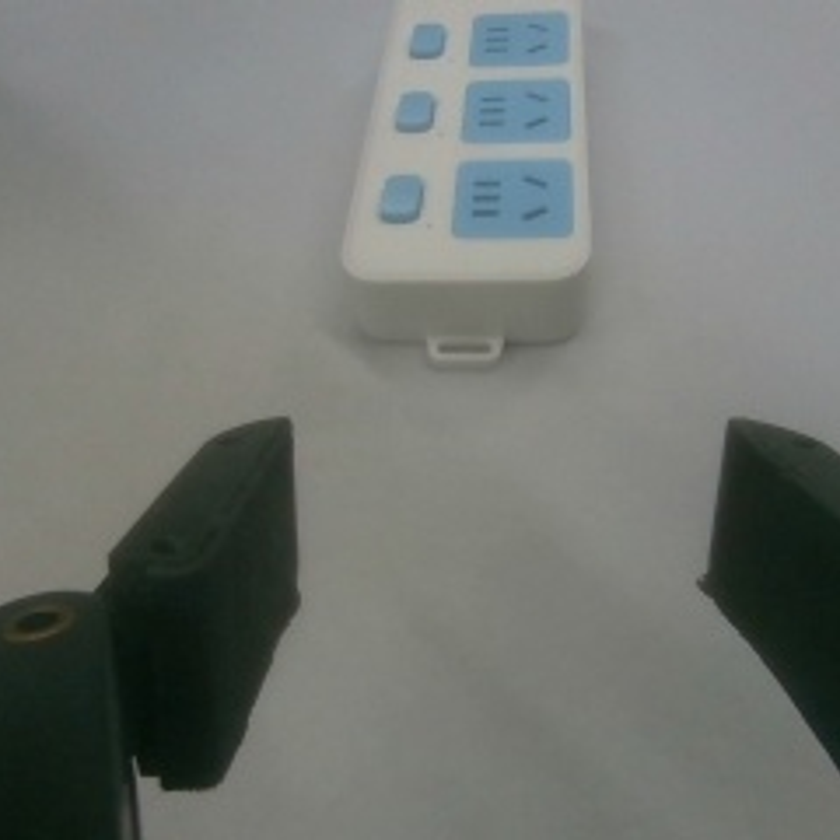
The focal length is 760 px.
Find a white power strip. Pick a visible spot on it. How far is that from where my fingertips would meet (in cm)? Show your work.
Where the fingertips would meet: at (499, 464), depth: about 11.2 cm
White power strip: at (470, 215), depth: about 22.1 cm
Forward = object depth - fingertip depth = 22.1 - 11.2 = 10.9 cm
Right of the fingertips: about 0.0 cm
Down from the fingertips: about -6.6 cm
Straight-line distance = sqrt(forward^2 + right^2 + down^2) = sqrt(10.9^2 + 0.0^2 + (-6.6)^2) = 12.7 cm
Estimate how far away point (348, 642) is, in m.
0.187
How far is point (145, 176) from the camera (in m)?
0.291
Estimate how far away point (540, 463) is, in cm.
20.9
